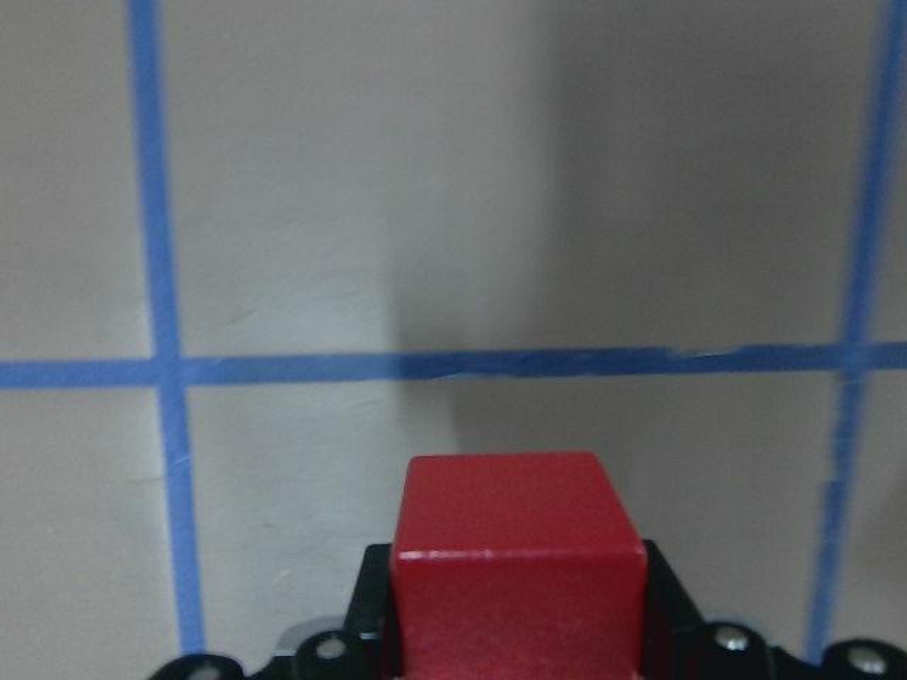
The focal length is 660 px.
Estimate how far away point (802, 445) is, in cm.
23.7
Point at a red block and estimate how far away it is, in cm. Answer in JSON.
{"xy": [517, 563], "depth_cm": 12.6}
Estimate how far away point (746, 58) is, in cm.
21.1
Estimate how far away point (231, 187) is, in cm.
21.8
